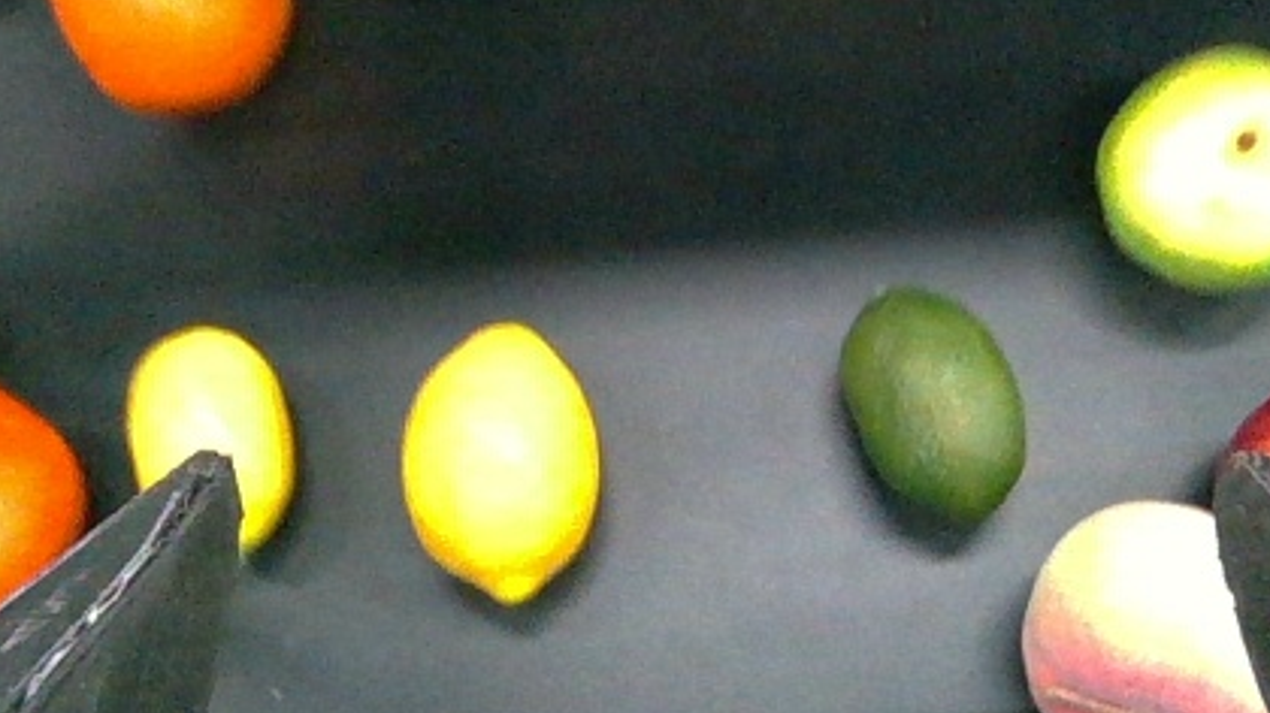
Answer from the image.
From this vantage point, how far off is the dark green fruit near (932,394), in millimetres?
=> 394 mm
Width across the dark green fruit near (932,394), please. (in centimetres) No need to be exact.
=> 6 cm
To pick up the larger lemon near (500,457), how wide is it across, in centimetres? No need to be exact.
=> 7 cm
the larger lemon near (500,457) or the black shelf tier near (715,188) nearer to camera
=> the larger lemon
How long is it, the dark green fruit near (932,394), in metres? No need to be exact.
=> 0.08 m
